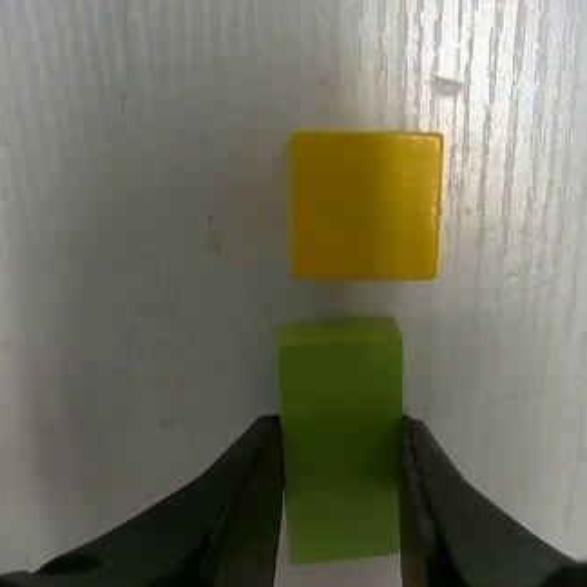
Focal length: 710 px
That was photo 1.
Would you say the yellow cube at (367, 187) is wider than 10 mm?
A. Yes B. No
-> A
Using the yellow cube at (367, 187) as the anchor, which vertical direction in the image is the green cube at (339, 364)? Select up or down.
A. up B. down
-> B
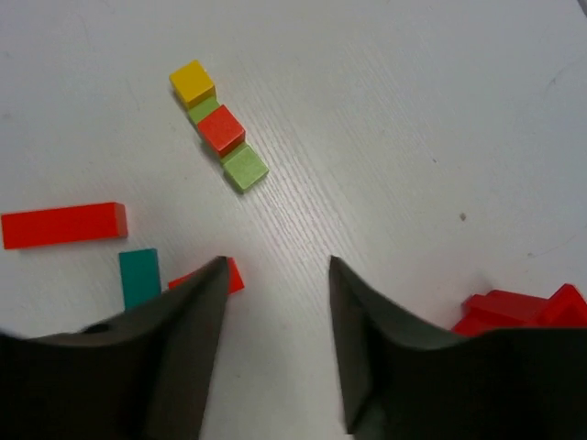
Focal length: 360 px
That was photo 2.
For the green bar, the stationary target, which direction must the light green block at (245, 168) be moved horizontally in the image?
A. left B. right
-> A
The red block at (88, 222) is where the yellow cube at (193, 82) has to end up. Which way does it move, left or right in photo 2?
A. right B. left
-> B
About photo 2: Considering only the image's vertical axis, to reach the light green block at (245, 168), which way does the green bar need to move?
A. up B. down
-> A
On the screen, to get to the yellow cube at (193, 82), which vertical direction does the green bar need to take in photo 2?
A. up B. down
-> A
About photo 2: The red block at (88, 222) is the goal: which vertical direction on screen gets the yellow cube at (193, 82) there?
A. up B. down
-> B
